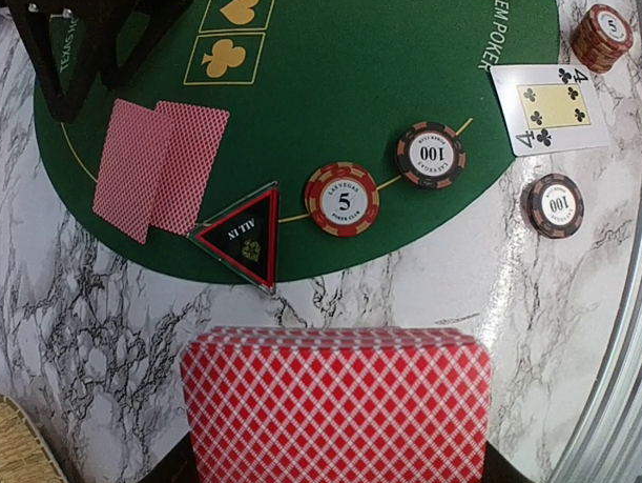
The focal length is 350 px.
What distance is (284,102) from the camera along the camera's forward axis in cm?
21.7

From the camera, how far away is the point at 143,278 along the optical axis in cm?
23.0

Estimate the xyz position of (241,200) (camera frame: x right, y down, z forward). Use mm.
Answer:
(-50, -26, 219)

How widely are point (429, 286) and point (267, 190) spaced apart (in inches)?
4.47

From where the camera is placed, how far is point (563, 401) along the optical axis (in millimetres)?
188

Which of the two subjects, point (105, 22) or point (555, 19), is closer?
point (105, 22)

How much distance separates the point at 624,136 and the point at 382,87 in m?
0.185

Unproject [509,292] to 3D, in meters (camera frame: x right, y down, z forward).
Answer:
(0.116, 0.031, 0.197)

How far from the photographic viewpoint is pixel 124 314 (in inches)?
9.13

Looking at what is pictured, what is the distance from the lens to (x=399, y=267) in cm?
20.7

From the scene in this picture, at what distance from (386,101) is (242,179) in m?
0.103

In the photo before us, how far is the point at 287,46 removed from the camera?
0.218 metres

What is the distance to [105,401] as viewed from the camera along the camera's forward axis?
9.22 inches

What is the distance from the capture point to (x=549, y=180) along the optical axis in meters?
0.187

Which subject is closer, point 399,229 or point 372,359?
point 372,359

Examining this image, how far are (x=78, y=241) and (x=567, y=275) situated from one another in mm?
360

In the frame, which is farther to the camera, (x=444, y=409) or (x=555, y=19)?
(x=555, y=19)
